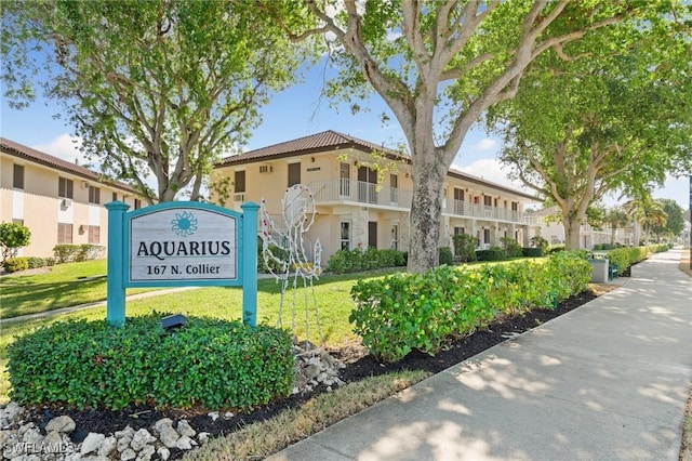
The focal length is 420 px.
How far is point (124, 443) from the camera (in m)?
3.11
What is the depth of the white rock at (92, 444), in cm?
308.4
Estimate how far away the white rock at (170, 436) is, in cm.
322.5
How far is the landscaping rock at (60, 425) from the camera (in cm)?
324.8
